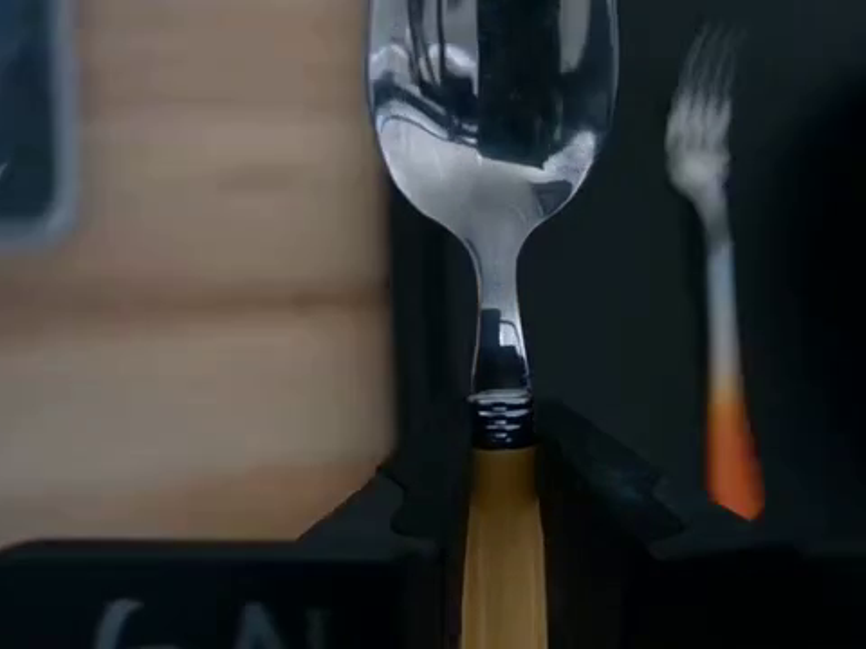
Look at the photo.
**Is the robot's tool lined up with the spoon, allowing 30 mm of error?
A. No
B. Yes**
A.

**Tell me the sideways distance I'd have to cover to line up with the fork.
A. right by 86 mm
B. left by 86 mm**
A.

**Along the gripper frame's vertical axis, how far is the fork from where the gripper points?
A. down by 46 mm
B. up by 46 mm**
B.

